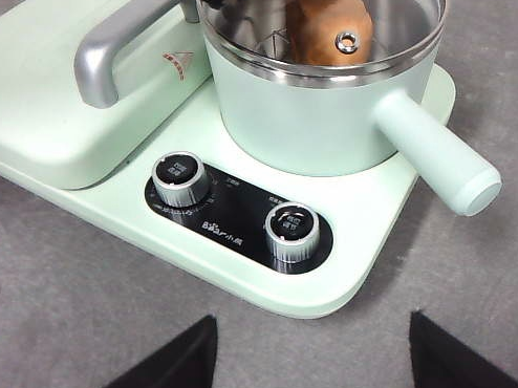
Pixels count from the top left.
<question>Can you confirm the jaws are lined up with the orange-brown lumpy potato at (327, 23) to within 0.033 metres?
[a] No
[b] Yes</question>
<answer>a</answer>
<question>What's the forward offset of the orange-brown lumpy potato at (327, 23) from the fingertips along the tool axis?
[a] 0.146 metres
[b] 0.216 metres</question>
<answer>b</answer>
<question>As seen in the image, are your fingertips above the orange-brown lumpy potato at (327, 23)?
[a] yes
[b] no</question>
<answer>b</answer>
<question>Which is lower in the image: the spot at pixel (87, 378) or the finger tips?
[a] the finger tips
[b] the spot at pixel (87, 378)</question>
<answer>b</answer>
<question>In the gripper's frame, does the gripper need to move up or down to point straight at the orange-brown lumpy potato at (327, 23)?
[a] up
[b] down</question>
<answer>a</answer>
